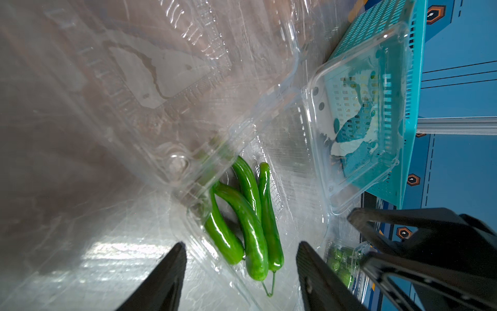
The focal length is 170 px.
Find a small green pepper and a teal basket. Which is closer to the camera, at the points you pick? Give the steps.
Small green pepper: pixel (256, 246), depth: about 15.7 cm
Teal basket: pixel (382, 16), depth: about 25.0 cm
Comparison: 15.7 < 25.0
Closer to the camera: small green pepper
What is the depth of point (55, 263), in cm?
9.3
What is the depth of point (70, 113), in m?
0.09
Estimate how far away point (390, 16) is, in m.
0.23
